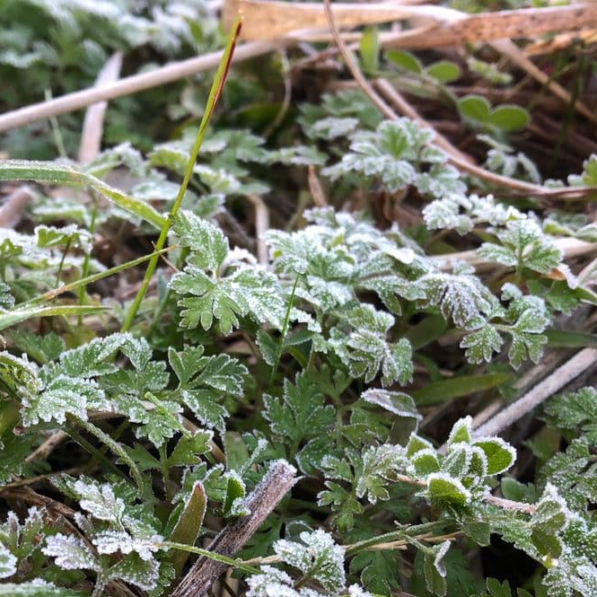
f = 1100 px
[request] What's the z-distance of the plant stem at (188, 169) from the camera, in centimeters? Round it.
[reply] about 34 centimeters
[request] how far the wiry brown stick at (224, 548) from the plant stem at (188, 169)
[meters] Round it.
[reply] about 0.12 meters
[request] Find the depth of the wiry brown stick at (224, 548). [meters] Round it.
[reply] about 0.31 meters
